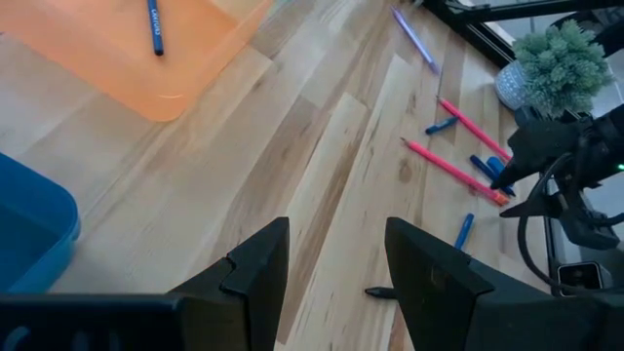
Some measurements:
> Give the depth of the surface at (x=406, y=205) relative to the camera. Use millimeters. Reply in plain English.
Along the camera's viewing axis, the surface at (x=406, y=205) is 353 millimeters out.
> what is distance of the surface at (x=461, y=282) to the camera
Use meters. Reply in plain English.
The surface at (x=461, y=282) has a depth from the camera of 0.065 meters.
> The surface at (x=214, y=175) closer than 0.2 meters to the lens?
no
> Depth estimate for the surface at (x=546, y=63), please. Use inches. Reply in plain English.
The estimated depth of the surface at (x=546, y=63) from the camera is 19.1 inches.
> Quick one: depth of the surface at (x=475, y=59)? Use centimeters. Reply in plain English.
The surface at (x=475, y=59) has a depth from the camera of 60.4 centimeters.
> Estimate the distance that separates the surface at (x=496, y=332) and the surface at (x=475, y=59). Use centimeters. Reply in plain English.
The surface at (x=496, y=332) and the surface at (x=475, y=59) are 66.7 centimeters apart.
